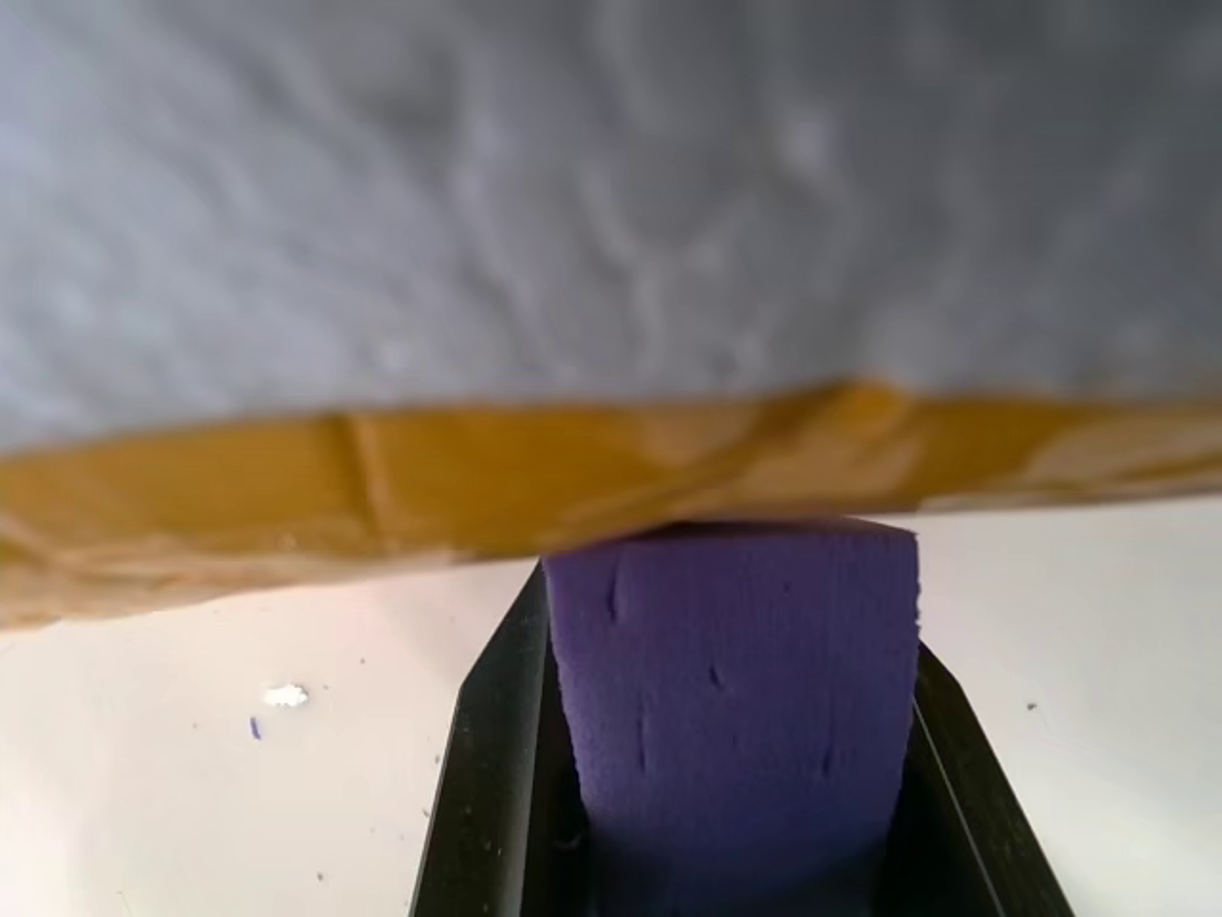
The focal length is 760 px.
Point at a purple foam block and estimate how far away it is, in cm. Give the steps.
Location: (736, 660)
Opposite edges: (569, 725), (908, 714)
Size in pixels = √((908 - 569)² + (725 - 714)²) = 339 px
Physical size ≈ 2.7 cm
Distance = focal length × physical size / size in pixels = 760 × 2.7 / 339 = 6.1 cm
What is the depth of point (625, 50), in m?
0.038
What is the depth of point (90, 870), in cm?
18.7
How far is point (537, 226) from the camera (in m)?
0.042
